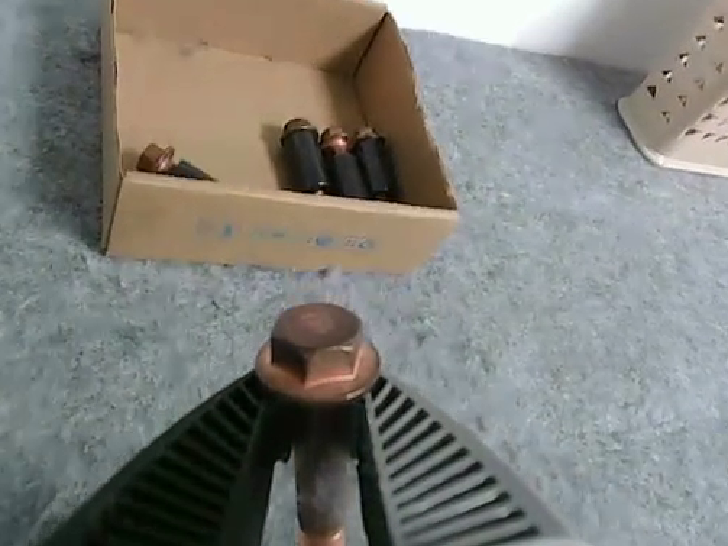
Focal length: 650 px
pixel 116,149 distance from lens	10.1 inches.
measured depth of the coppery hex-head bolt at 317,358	4.4 inches.
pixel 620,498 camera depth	12.5 inches.
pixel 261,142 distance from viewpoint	13.9 inches.
